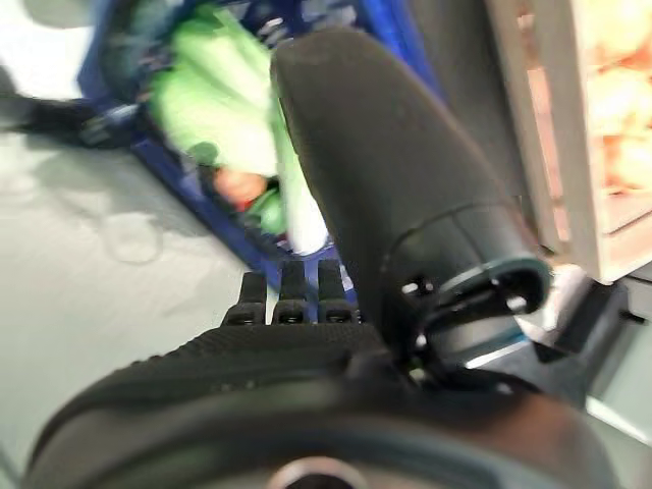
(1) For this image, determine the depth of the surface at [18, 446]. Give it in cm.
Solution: About 52.6 centimeters
